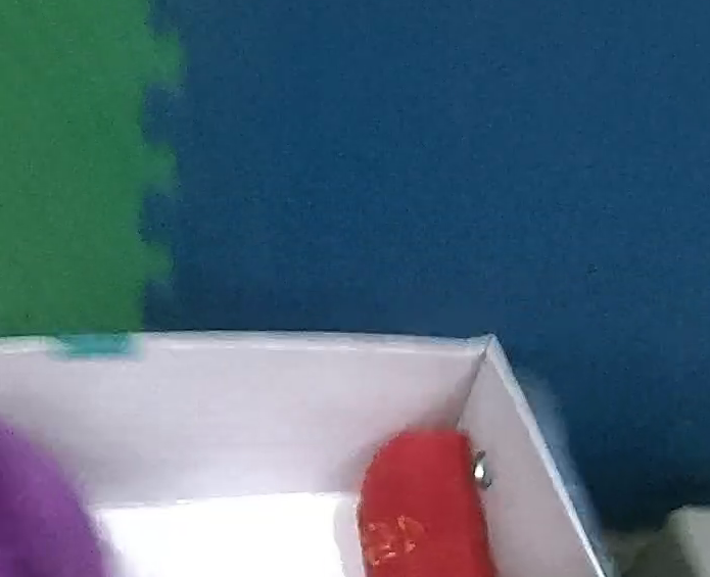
What's the depth to the point at [410, 166]? Use a full sentence. -> The camera sees the point at [410, 166] at a depth of 40.6 centimetres.
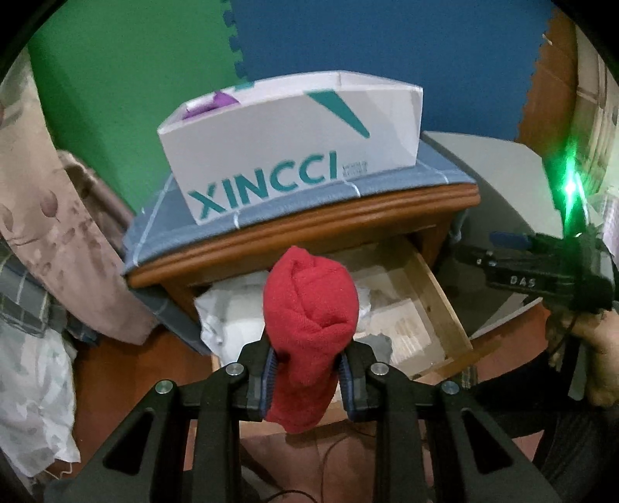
What's the depth to the point at [244, 393]? Use a full sentence. -> The camera sees the point at [244, 393] at a depth of 6.9 centimetres.
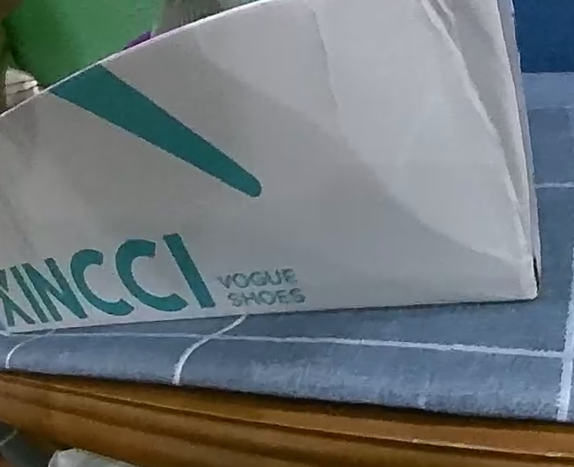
What's the depth to the point at [71, 302]? Use a full sentence. -> The camera sees the point at [71, 302] at a depth of 25.0 centimetres.
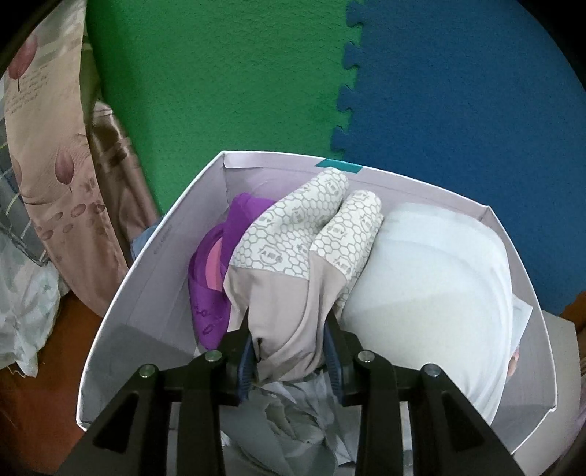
What's the depth to the point at [385, 82]? Use a full sentence. -> The camera sees the point at [385, 82] at a depth of 24.4 centimetres.
